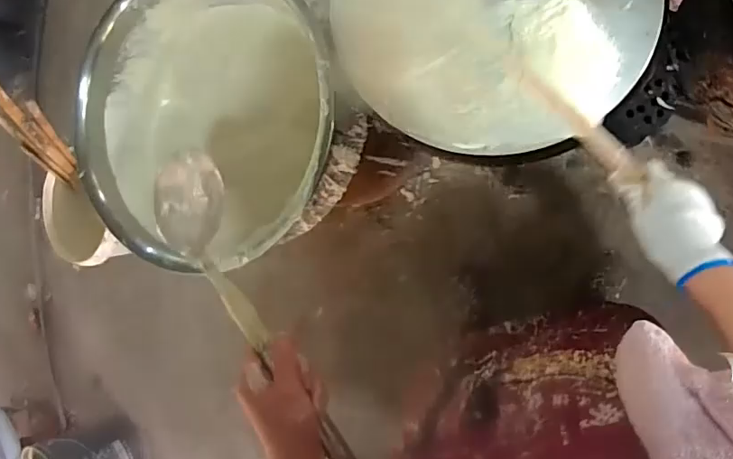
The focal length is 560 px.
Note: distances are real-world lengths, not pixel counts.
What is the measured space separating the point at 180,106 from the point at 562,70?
705 millimetres

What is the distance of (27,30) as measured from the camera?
179.1 cm

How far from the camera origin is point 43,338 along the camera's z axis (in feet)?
6.553

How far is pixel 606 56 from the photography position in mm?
531

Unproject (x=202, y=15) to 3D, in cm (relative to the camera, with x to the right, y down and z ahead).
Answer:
(-30.7, -37.2, 91.8)

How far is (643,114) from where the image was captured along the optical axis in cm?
73.1

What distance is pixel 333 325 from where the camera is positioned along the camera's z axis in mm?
1498

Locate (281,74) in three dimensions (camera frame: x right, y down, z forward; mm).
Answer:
(-135, -234, 826)

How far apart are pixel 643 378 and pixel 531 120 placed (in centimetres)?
32.6

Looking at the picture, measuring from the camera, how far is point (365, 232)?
144.3 cm

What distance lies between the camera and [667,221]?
47.1cm

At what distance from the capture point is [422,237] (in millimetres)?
1386

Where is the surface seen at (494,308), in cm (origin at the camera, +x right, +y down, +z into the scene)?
(30.9, 19.3, 132.0)

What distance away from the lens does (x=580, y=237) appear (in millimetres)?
1290
